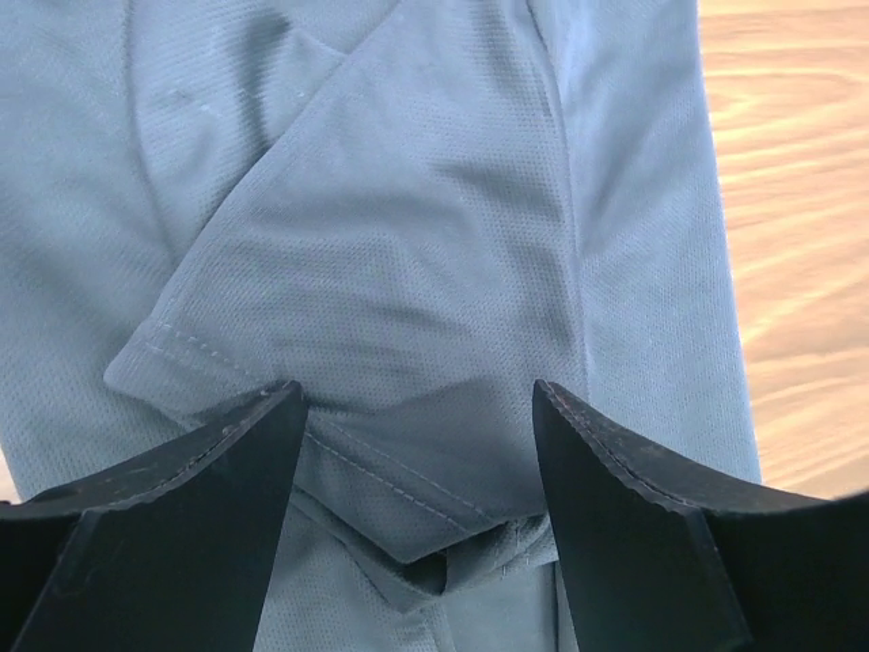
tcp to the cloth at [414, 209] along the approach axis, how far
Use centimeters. 4.3 cm
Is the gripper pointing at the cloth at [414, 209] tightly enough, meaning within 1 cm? no
